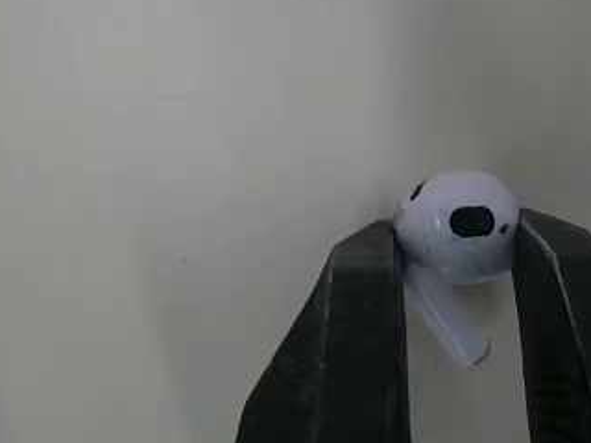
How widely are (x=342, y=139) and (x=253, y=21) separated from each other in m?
0.020

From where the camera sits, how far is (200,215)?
0.352 ft

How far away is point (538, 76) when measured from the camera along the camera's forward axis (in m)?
0.096

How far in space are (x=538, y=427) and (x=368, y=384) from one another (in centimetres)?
2.2

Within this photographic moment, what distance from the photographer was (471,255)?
90mm

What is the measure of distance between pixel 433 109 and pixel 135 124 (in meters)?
0.042

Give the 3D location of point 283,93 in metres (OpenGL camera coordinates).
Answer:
(-0.001, 0.018, -0.101)

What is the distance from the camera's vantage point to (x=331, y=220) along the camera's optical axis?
0.106m

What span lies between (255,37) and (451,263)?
0.041 m

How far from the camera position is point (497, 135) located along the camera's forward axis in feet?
0.325

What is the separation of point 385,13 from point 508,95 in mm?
21

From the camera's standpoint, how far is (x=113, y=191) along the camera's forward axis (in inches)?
4.24

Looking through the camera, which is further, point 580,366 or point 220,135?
point 220,135

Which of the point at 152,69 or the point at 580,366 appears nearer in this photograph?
the point at 580,366

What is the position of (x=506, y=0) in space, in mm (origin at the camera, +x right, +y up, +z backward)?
(29, 30, -93)

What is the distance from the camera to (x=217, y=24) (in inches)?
3.89

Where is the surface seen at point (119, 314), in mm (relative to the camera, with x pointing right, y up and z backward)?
(-26, -14, -114)

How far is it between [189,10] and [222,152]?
0.066ft

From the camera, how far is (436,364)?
0.103 m

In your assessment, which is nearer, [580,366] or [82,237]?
[580,366]

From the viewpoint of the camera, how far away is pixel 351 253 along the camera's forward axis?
0.080 m
